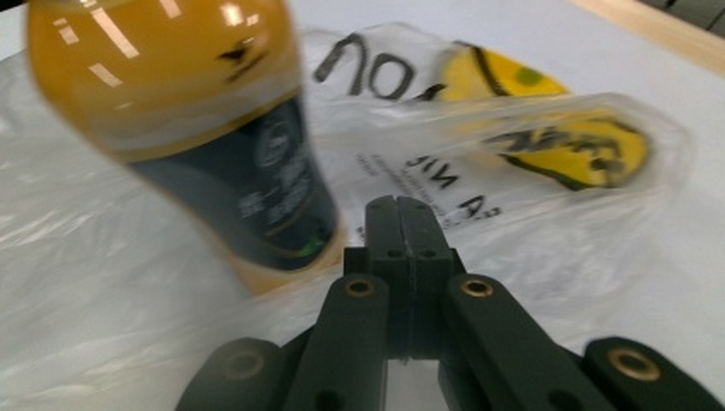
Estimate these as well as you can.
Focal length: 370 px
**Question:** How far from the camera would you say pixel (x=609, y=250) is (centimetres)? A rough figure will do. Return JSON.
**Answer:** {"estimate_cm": 18}

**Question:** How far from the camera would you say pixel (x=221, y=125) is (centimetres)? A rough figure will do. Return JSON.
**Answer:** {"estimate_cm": 9}

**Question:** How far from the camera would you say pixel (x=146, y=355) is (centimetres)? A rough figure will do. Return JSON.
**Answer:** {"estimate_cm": 17}

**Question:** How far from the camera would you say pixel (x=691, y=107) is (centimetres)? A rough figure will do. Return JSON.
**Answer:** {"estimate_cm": 22}

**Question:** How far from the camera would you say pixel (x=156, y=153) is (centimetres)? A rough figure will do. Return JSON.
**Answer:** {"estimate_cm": 9}

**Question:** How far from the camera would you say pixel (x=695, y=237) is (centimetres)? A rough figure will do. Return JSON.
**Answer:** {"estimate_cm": 18}

